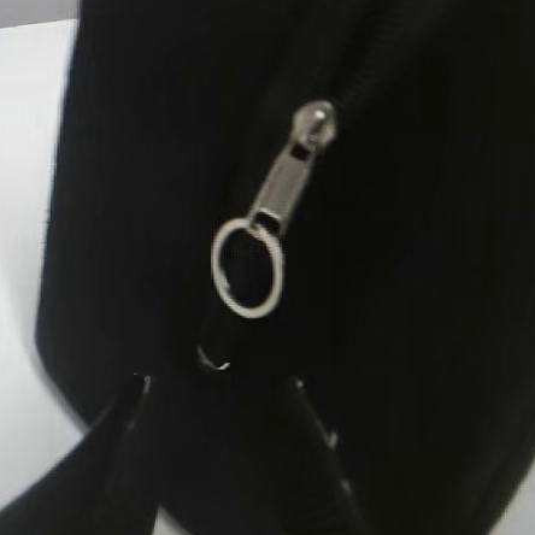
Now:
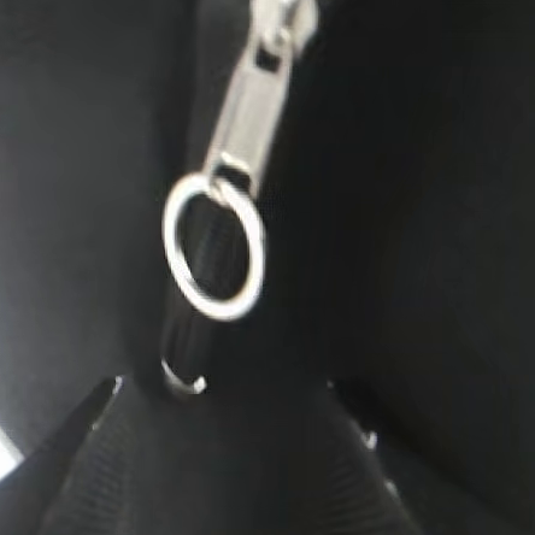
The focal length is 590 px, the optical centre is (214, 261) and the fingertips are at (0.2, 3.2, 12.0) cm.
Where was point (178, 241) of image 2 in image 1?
[222, 261]
